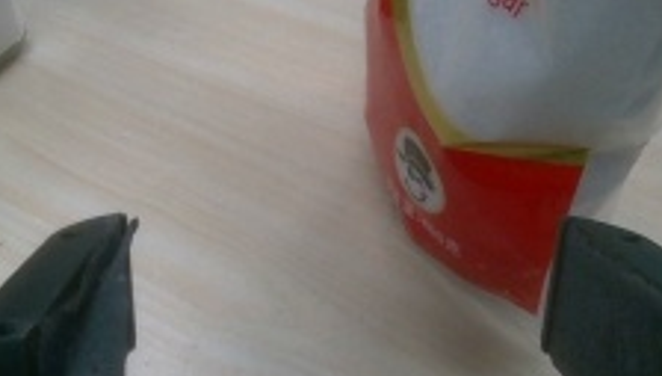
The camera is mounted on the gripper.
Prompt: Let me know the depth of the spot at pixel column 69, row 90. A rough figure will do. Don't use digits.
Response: twenty-four centimetres

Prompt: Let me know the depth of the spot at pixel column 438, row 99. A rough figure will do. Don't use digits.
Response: fifteen centimetres

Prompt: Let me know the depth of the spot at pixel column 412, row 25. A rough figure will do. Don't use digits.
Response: sixteen centimetres

